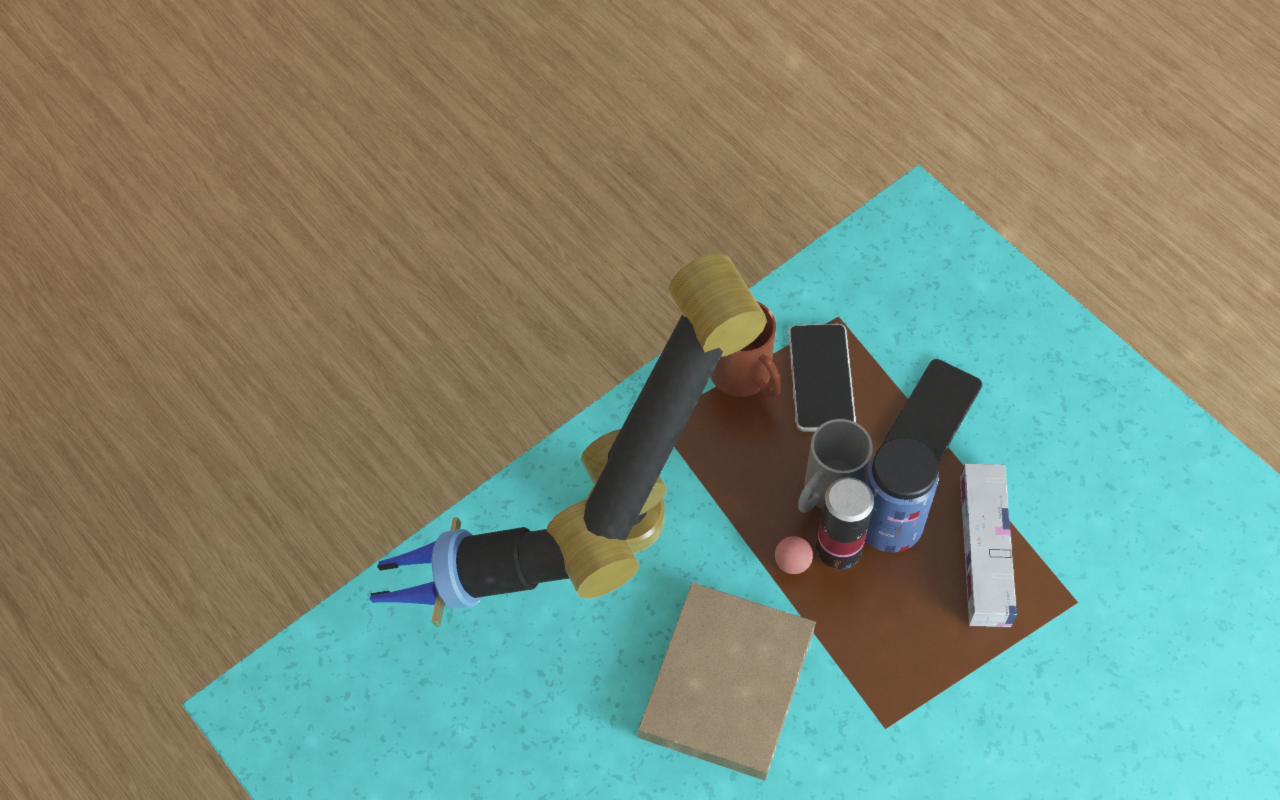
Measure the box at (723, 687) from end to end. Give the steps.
Physical size ≈ 18.6 cm
Opposite edges: (700, 758), (752, 601)
Size in pixels = √((752 − 700)² + (758 − 601)²) = 165 px
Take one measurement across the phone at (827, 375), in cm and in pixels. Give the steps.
Physical size ≈ 7.1 cm
Opposite edges: (792, 379), (850, 373)
Size in pixels = √((850 − 792)² + (379 − 373)²) = 58 px
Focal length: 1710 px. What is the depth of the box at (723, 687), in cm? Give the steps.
Distance from the camera = focal length × physical size ÷ size in pixels = 1710 × 18.6 ÷ 165 = 192.8 cm
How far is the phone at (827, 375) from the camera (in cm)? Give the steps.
Distance from the camera = focal length × physical size ÷ size in pixels = 1710 × 7.1 ÷ 58 = 209.3 cm
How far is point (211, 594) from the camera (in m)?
2.595
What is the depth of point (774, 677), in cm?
185.7
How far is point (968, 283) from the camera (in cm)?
214.3
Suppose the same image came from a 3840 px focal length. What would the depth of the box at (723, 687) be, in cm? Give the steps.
Distance from the camera = focal length × physical size ÷ size in pixels = 3840 × 18.6 ÷ 165 = 432.9 cm
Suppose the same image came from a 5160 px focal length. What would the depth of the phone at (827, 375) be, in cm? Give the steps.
Distance from the camera = focal length × physical size ÷ size in pixels = 5160 × 7.1 ÷ 58 = 631.7 cm
